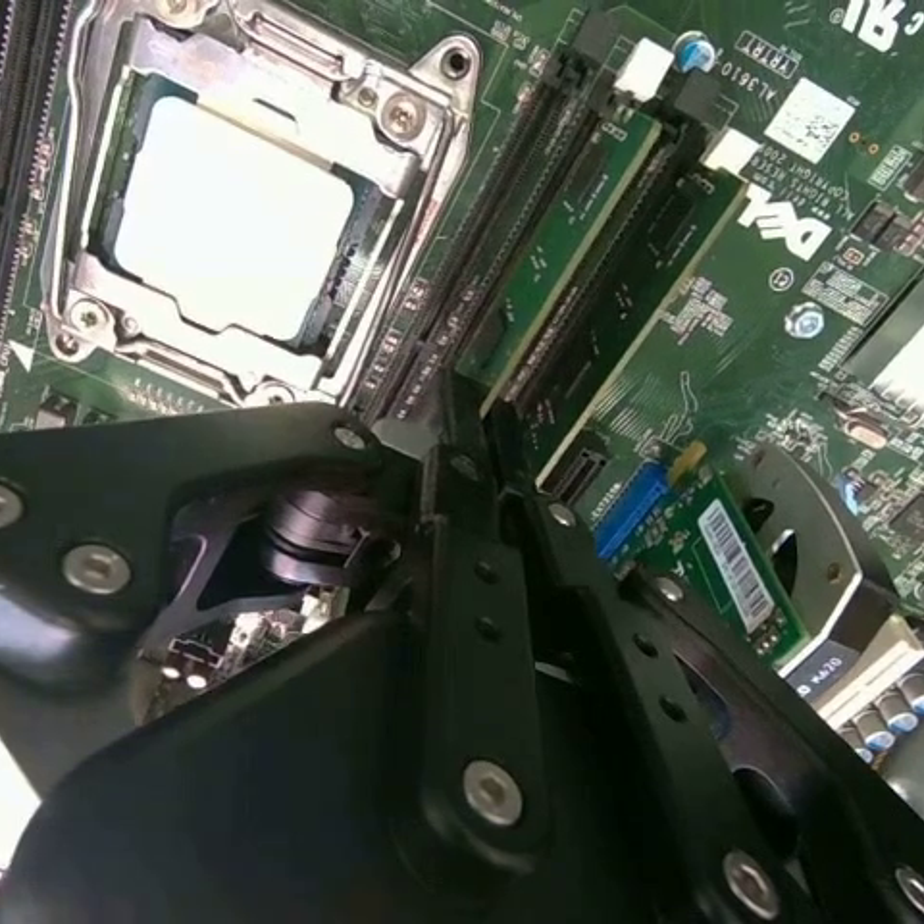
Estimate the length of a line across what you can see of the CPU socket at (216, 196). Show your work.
Physical span ~ 7.6 cm
Endpoints: (69, 172), (429, 233)
Span in the image = sqrt((429 - 69)**2 + (233 - 172)**2) = 365 px
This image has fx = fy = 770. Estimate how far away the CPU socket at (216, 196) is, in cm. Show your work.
Distance = focal length * physical span / span in the image = 770 * 7.6 / 365 = 16.0 cm
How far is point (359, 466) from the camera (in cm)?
11.6
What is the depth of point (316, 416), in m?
0.119
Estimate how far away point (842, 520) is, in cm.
13.4
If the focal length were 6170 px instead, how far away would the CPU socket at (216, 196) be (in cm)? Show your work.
Distance = focal length * physical span / span in the image = 6170 * 7.6 / 365 = 128.5 cm
